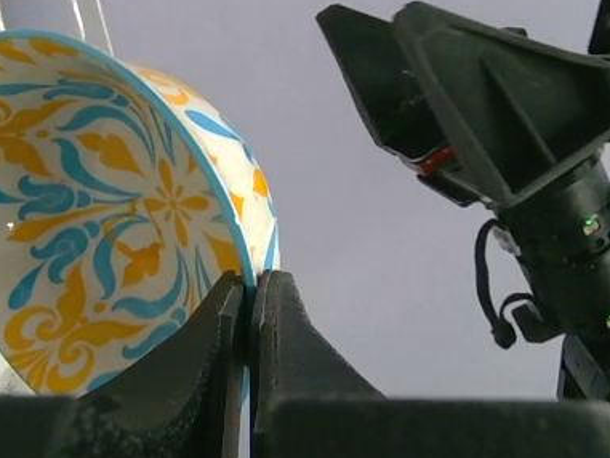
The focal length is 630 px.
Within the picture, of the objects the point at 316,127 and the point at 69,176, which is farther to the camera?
the point at 316,127

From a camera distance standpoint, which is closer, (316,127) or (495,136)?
(495,136)

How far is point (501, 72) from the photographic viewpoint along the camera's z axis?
231mm

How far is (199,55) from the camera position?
0.634 metres

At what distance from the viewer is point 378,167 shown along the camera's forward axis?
655mm

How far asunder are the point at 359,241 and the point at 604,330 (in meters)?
0.369

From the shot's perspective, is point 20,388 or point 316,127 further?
point 316,127

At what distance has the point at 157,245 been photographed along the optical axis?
0.203 meters

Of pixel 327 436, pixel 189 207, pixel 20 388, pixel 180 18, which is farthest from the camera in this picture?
pixel 180 18

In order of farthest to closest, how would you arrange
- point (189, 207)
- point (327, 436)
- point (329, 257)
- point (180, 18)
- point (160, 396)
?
1. point (329, 257)
2. point (180, 18)
3. point (189, 207)
4. point (160, 396)
5. point (327, 436)

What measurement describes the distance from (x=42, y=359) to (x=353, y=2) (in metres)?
0.503

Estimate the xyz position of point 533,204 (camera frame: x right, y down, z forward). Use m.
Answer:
(0.107, -0.012, 0.297)

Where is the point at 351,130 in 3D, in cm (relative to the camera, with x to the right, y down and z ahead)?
(4.7, -10.2, 64.6)

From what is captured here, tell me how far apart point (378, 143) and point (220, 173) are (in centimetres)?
21.7

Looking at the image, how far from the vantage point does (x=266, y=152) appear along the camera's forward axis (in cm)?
66.0

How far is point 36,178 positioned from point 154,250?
0.147 ft

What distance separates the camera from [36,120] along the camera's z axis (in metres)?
0.186

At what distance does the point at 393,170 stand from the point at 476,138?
0.423 meters

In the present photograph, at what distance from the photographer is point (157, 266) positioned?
20.3 centimetres

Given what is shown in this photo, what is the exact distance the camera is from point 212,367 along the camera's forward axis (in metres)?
0.089

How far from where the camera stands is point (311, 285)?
0.701 meters

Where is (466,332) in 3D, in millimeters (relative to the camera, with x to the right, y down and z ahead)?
(177, 113, 700)

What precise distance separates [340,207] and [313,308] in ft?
0.396
